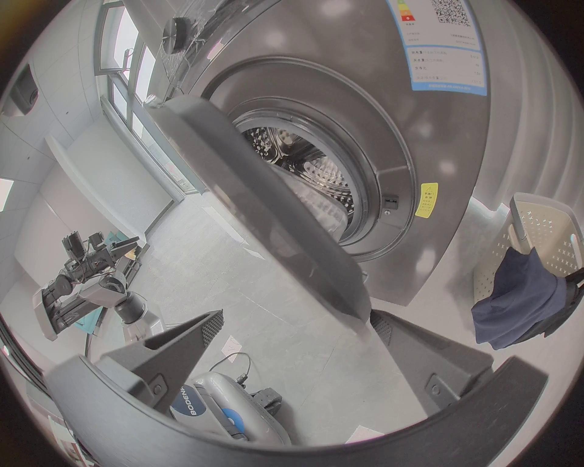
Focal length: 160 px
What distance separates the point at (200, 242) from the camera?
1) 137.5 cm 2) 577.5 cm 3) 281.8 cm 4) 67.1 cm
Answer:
1
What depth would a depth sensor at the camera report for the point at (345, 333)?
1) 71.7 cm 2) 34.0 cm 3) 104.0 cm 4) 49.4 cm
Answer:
4
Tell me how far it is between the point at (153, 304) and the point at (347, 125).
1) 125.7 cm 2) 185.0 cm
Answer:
2
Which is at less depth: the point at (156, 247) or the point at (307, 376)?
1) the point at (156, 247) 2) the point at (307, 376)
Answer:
2
